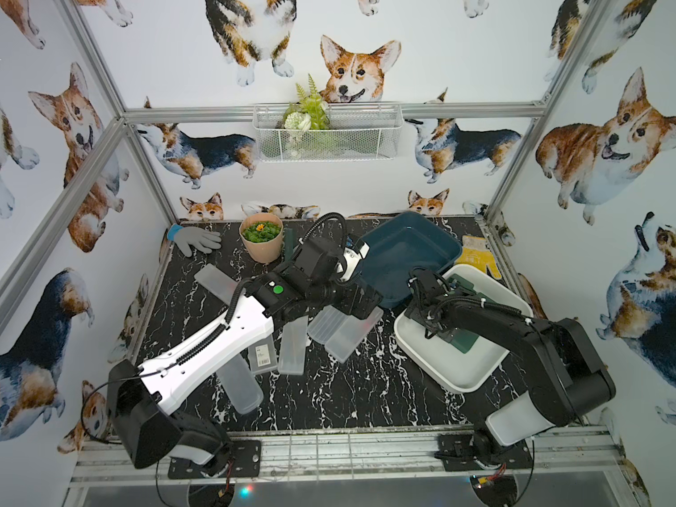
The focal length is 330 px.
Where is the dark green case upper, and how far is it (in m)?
(290, 228), 1.221 m
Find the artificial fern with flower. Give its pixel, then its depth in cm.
(305, 122), 83.2 cm
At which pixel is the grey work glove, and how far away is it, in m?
(188, 237), 1.186 m
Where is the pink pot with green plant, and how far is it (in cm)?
(262, 233), 103.3 cm
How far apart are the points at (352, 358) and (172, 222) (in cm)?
82.0
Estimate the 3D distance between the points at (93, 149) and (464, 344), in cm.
107.4
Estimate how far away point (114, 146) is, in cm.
88.5
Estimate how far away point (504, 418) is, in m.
0.614
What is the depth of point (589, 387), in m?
0.461
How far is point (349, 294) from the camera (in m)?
0.635
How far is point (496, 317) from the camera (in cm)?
56.9
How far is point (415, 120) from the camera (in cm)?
100.7
